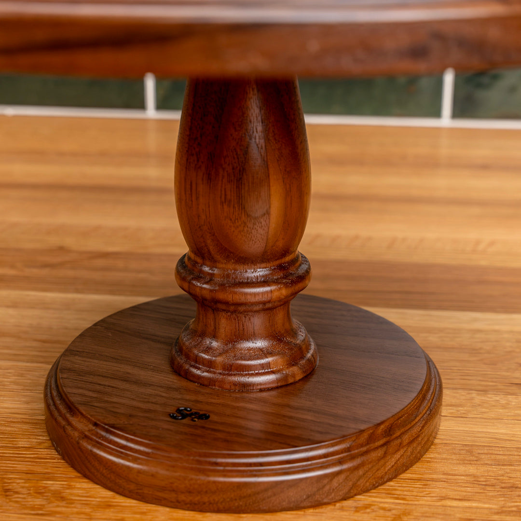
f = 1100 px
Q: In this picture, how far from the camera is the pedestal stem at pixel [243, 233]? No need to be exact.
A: 48 cm or so.
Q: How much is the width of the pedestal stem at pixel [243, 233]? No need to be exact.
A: Maybe 5 cm.
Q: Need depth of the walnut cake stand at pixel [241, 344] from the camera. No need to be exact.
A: Close to 51 cm.
